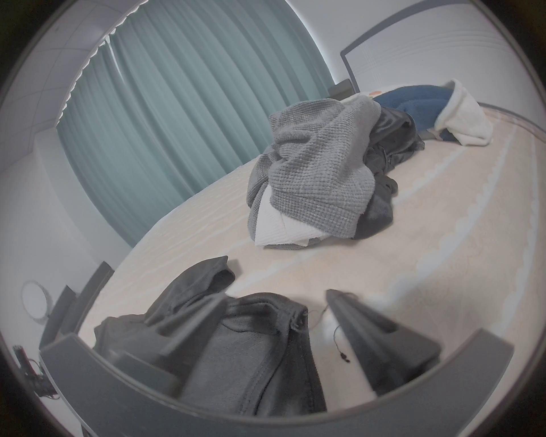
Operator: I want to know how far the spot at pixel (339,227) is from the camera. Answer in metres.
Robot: 0.106 metres
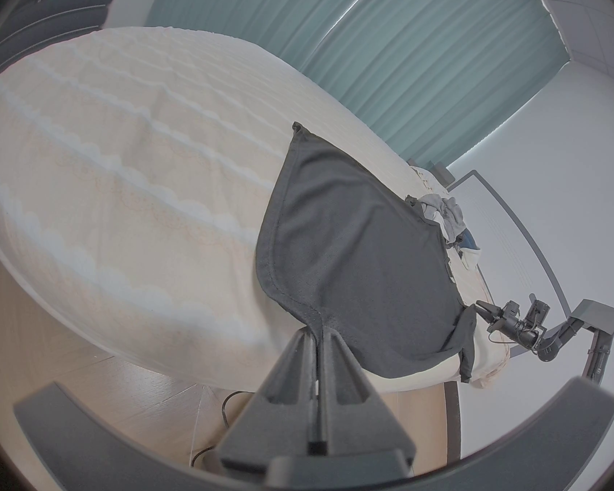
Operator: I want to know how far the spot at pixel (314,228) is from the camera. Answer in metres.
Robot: 0.207 metres
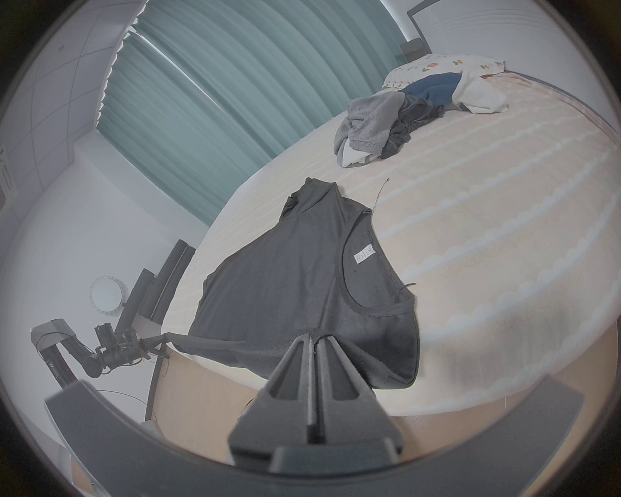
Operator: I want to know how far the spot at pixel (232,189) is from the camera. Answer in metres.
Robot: 2.009 metres
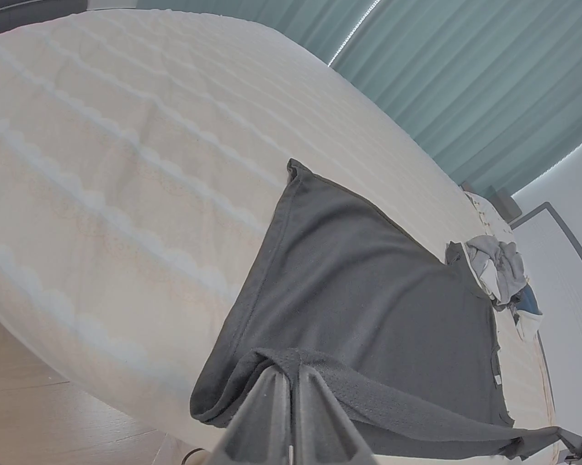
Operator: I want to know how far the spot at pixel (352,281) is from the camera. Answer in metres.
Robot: 0.255 metres
